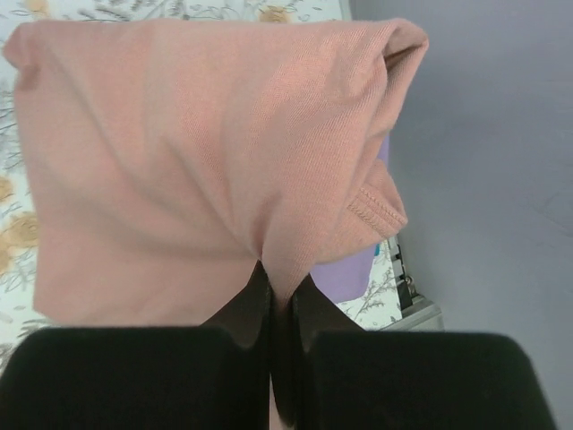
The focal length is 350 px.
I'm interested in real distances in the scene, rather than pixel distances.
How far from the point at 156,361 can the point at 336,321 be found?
0.182 feet

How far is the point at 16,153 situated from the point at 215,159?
9.05 inches

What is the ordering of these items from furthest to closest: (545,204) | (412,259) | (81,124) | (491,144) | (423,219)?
(412,259)
(423,219)
(491,144)
(545,204)
(81,124)

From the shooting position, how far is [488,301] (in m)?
0.358

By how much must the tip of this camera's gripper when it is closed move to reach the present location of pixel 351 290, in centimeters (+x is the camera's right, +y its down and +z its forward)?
(6.6, 5.2, 20.1)

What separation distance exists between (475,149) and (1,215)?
1.302 ft

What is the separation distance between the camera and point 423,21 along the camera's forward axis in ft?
0.967

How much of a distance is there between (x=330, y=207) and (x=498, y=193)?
9.87 inches

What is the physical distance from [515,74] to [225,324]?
0.893ft

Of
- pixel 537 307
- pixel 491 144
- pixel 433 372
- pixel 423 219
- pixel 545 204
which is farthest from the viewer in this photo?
pixel 423 219

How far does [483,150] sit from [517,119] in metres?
0.040

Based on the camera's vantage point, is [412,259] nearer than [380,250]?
No

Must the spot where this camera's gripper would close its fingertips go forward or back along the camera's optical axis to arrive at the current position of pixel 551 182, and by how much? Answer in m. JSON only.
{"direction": "forward", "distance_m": 0.101}

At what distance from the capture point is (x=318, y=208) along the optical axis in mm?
106

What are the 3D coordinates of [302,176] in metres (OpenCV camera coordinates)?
(0.005, -0.013, 0.108)

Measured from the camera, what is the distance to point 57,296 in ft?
0.758

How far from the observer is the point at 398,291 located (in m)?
0.450

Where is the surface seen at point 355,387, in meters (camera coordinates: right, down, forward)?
(0.006, 0.015, 0.030)

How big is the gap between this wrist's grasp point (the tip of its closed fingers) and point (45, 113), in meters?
0.176

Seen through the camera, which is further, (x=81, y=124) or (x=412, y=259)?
(x=412, y=259)

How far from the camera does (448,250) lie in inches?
15.04

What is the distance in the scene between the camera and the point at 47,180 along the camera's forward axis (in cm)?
21.3

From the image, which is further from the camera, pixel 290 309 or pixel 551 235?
pixel 551 235

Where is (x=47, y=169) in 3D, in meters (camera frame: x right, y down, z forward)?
(-0.143, -0.029, 0.209)

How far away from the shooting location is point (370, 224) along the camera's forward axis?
12.5 cm

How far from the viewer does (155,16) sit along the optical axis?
291 millimetres

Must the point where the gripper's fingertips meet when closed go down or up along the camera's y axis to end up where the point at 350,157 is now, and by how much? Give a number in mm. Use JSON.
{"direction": "up", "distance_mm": 38}
